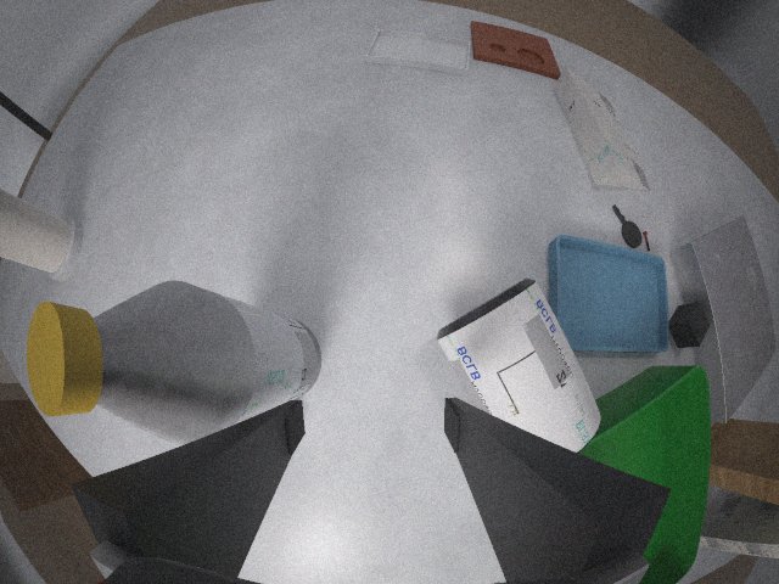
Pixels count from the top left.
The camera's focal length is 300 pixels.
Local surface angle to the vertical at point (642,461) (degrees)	90
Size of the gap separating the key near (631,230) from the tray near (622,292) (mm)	9
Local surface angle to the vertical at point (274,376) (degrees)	0
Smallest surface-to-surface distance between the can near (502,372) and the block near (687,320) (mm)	149
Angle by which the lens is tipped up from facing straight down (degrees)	11
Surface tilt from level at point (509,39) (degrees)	0
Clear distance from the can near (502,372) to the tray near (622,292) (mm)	14
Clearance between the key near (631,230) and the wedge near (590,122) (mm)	24
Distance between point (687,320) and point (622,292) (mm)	81
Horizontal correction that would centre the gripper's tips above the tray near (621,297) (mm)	217
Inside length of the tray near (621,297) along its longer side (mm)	133
